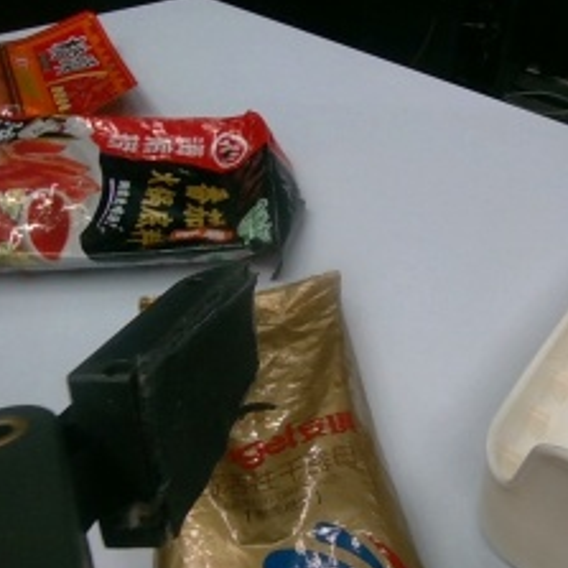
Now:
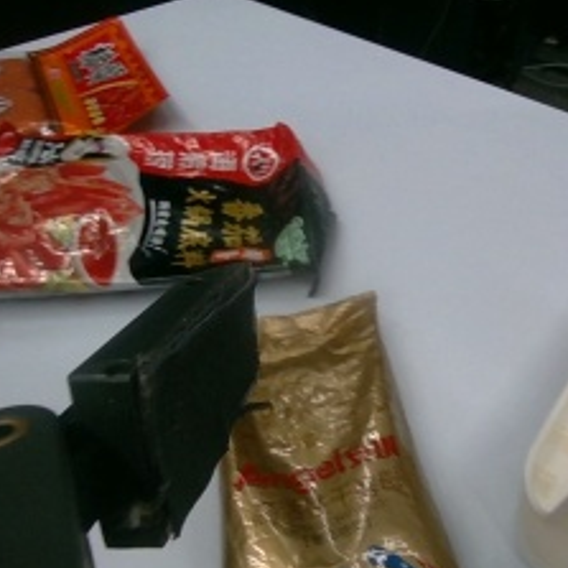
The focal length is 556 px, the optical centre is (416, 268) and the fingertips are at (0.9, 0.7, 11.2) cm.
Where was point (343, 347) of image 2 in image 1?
[302, 325]
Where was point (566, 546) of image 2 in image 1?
[529, 517]
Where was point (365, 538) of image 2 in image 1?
[313, 514]
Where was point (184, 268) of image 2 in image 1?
[140, 245]
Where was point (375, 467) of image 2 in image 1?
[329, 442]
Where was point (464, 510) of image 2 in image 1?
[425, 493]
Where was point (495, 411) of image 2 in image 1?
[460, 394]
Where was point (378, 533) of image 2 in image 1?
[327, 509]
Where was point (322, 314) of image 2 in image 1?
[282, 294]
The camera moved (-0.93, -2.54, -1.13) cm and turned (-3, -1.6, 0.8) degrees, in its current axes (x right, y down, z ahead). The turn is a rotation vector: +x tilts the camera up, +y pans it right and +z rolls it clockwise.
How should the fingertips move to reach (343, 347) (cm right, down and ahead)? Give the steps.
In image 1: (302, 325)
Lens distortion: small
Without the rotation = (302, 325) rotated by (3, 1.6, -0.8) degrees = (319, 297)
Parallax in y = 297 - 347 = -50 px
Pixels from centre = 297 - 268 = 29 px
Depth = (focal length * move down - pixels from centre * move ahead) / parallax = (556 * (-2.54) - 29 * (-1.13)) / (-50) = (-1412.24 - (-32.77)) / (-50) = -1379.47 / (-50) = 27.6 cm
Right of the camera = (x - centre x) * depth / focal length = (343 - 416) * 27.6 / 556 = -3.6 cm
Down from the camera = (y - centre y) * depth / focal length = (347 - 268) * 27.6 / 556 = 3.9 cm
From the fingertips = (right, down, depth) - fingertips = (-3.6, 3.9, 27.6) - (0.9, 0.7, 11.2) = (-4.5, 3.2, 16.4) cm
Would the fingertips close on that exact spot? no
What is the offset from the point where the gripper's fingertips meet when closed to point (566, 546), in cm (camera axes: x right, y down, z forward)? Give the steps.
In image 1: (529, 517)
Lens distortion: small
Without the rotation = (529, 517) rotated by (3, 1.6, -0.8) degrees = (546, 483)
Parallax in y = 483 - 546 = -63 px
Pixels from centre = 483 - 268 = 215 px
Depth = (focal length * move down - pixels from centre * move ahead) / parallax = (556 * (-2.54) - 215 * (-1.13)) / (-63) = (-1412.24 - (-242.95)) / (-63) = -1169.29 / (-63) = 18.6 cm
Right of the camera = (x - centre x) * depth / focal length = (566 - 416) * 18.6 / 556 = 5.0 cm
Down from the camera = (y - centre y) * depth / focal length = (546 - 268) * 18.6 / 556 = 9.3 cm
From the fingertips = (right, down, depth) - fingertips = (5.0, 9.3, 18.6) - (0.9, 0.7, 11.2) = (4.1, 8.6, 7.4) cm
Would the fingertips close on that exact spot? no
